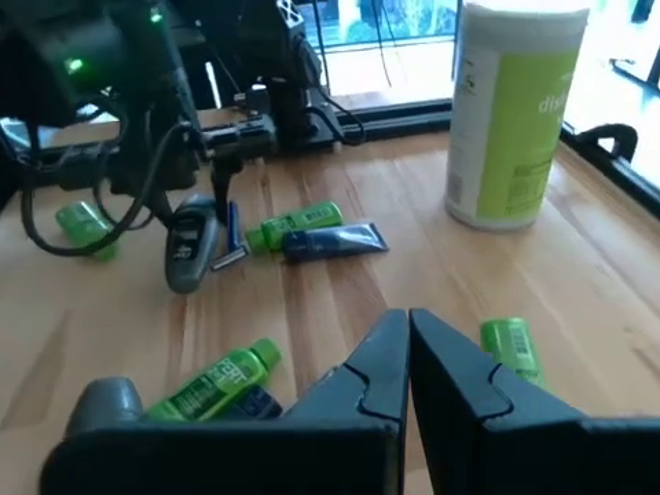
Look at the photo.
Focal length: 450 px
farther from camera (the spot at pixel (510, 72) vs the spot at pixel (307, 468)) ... the spot at pixel (510, 72)
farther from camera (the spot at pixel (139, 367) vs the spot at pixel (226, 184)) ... the spot at pixel (226, 184)
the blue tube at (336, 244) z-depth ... 17.1 in
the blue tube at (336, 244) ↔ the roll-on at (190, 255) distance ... 5.2 in
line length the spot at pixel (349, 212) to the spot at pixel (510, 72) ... 8.7 in
